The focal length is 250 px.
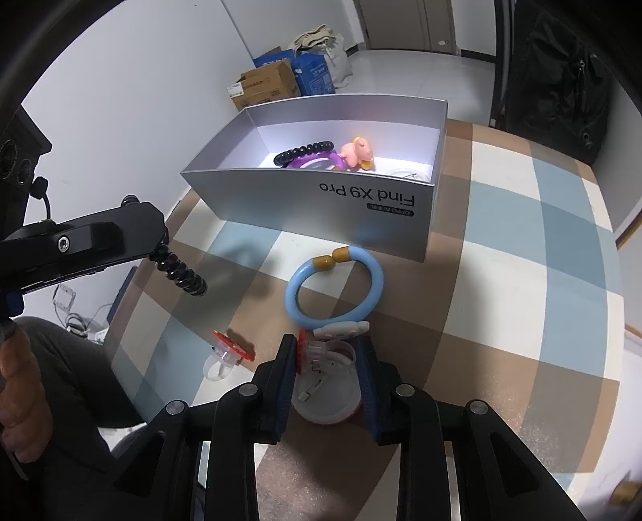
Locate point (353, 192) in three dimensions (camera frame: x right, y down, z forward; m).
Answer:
(0.012, -0.041, 0.112)

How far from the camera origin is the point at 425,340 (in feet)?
0.395

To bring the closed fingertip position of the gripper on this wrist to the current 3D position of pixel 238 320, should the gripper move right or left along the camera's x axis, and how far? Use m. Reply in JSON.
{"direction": "left", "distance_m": 0.060}

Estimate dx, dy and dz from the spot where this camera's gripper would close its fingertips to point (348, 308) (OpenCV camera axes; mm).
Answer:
(10, -19, 11)

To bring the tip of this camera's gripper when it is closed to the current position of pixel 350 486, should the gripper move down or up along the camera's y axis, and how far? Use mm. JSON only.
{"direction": "down", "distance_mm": 71}

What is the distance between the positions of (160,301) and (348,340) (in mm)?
170

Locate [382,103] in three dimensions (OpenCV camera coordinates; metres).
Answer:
(0.039, -0.125, 0.142)

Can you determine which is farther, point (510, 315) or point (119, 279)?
point (119, 279)

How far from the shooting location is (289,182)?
12.3 cm

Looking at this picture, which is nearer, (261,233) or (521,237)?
(521,237)

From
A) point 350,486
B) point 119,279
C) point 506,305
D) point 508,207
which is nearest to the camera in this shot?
point 350,486

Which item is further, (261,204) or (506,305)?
(261,204)

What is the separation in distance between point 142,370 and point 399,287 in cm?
21.4

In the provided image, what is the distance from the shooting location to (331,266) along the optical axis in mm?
151

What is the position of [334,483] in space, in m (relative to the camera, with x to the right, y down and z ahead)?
(0.003, 0.107, 0.096)

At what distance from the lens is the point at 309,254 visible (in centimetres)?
16.5

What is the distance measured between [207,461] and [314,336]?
115 millimetres

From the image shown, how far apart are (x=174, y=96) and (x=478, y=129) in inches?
41.64

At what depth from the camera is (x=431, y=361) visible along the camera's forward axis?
0.115 meters

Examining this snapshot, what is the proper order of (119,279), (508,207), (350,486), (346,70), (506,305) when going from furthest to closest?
(346,70) > (119,279) > (508,207) > (506,305) > (350,486)

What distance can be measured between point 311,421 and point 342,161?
0.590 feet

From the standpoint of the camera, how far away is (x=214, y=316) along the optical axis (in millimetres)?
162

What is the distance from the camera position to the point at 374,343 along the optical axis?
12.7cm

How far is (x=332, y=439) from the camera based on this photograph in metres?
0.109

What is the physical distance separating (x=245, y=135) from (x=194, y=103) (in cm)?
93.3

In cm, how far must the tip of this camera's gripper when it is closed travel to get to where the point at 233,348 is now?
5.5

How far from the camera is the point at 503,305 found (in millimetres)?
114
